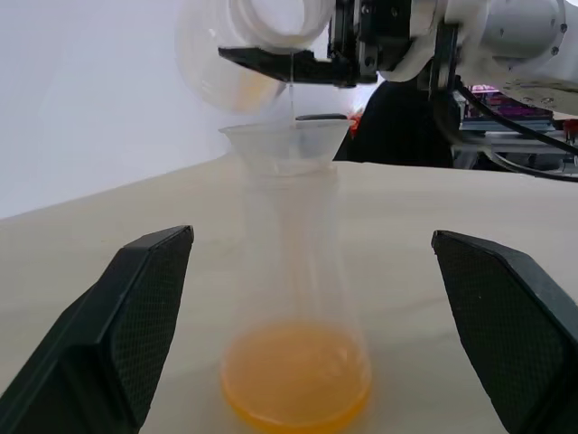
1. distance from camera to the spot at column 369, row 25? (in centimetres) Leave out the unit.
20.4
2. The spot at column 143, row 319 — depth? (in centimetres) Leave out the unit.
6.8
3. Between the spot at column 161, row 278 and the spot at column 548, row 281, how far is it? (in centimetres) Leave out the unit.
7.8
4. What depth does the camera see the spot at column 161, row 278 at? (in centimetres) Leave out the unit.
7.7
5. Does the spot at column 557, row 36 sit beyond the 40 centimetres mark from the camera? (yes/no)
No.
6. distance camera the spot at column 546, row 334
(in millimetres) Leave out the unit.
60
